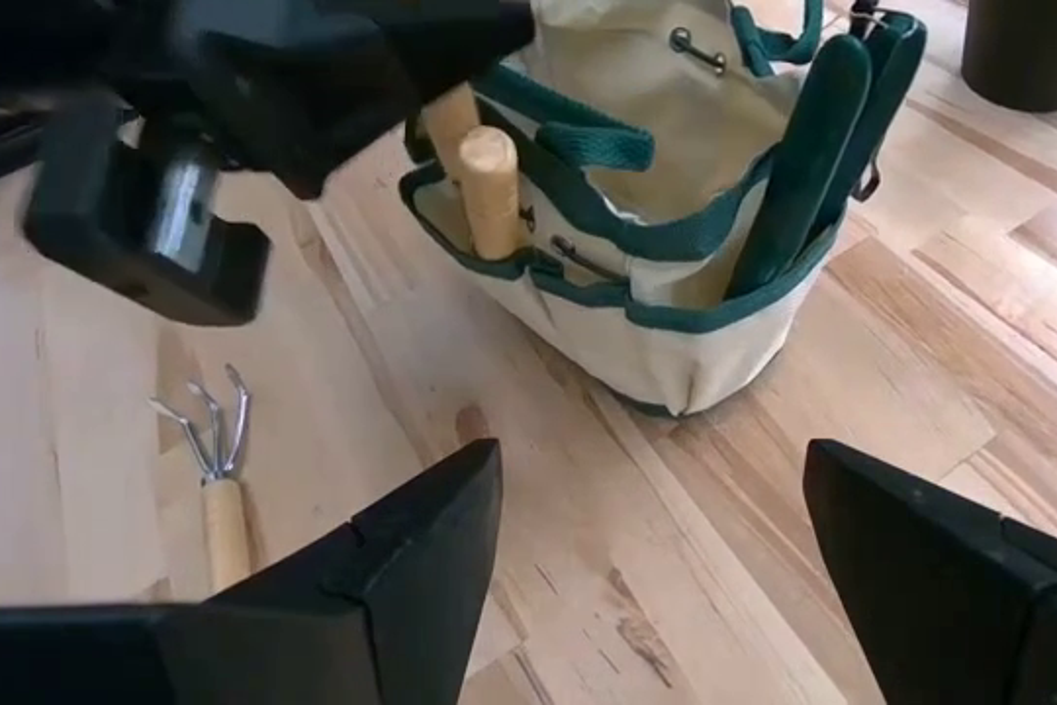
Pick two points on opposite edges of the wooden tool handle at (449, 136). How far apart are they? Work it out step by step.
Actual size ≈ 1.6 cm
Edges: (434, 144), (479, 124)
Size in the image = √((479 - 434)² + (144 - 124)²) = 49 px
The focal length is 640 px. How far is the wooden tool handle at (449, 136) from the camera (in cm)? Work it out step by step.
Distance = focal length × actual size / size in the image = 640 × 1.6 / 49 = 20.9 cm
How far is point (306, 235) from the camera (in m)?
0.418
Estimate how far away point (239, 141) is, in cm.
15.6
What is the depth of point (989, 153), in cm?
37.4
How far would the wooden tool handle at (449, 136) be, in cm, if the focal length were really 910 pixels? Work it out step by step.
Distance = focal length × actual size / size in the image = 910 × 1.6 / 49 = 29.7 cm
